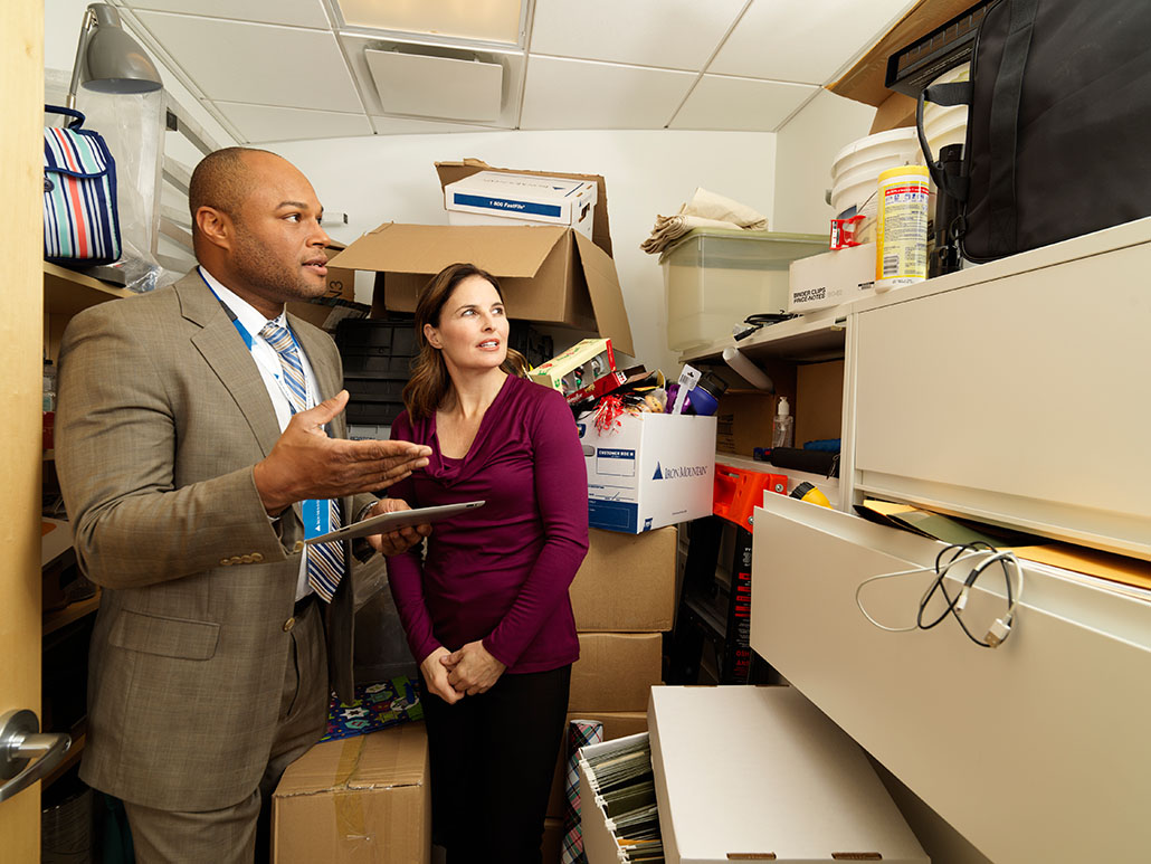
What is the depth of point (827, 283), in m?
1.244
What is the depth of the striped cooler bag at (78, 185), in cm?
109.6
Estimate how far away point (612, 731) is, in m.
1.800
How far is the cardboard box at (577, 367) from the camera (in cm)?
183.4
